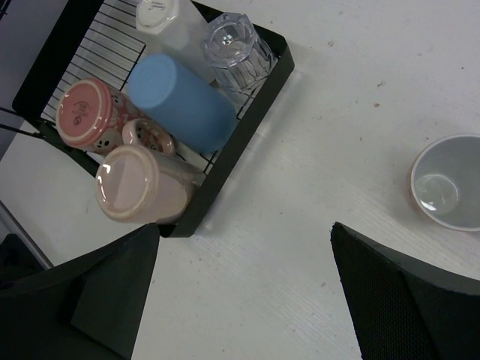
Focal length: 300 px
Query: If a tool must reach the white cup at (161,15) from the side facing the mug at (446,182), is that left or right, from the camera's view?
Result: right
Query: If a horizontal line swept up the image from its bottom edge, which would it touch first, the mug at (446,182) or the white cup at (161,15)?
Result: the mug
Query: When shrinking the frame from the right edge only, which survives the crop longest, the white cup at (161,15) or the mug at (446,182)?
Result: the white cup
